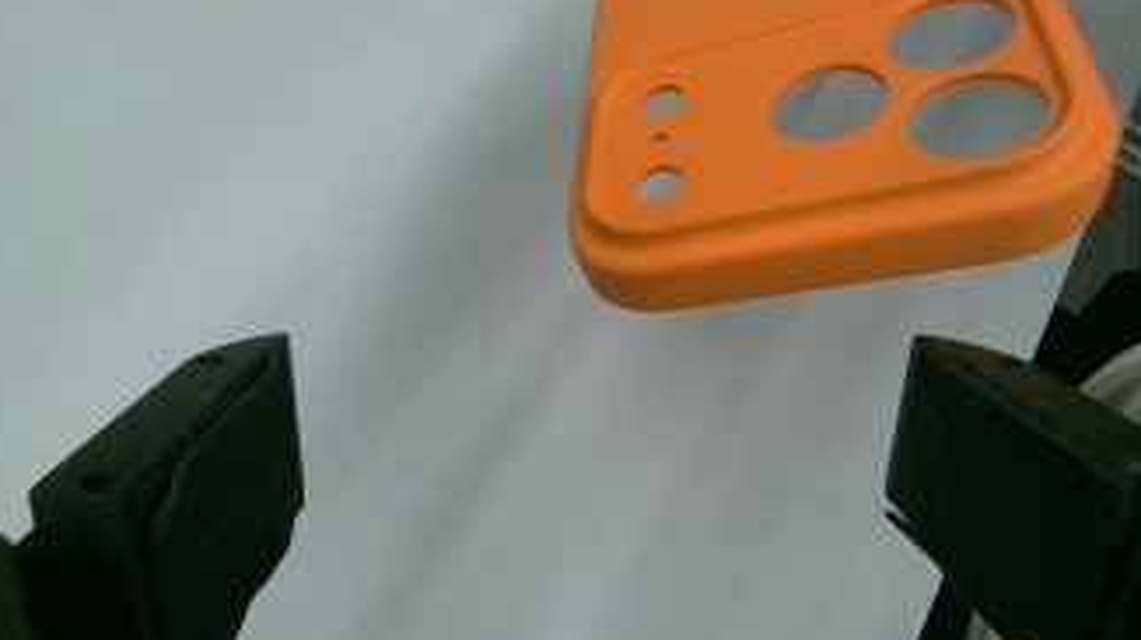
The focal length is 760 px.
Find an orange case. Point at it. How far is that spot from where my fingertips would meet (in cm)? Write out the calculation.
Where the fingertips would meet: at (614, 428), depth ≈ 11.4 cm
Orange case: at (792, 211), depth ≈ 10.2 cm
Forward = object depth - fingertip depth = 10.2 - 11.4 = -1.2 cm
Right of the fingertips ≈ 2.3 cm
Down from the fingertips ≈ -3.0 cm
Straight-line distance = √(forward² + right² + down²) = √((-1.2)² + 2.3² + (-3.0)²) = 4.0 cm
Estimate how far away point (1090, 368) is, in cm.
34.7
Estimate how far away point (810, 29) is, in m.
0.123
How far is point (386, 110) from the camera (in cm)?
27.9
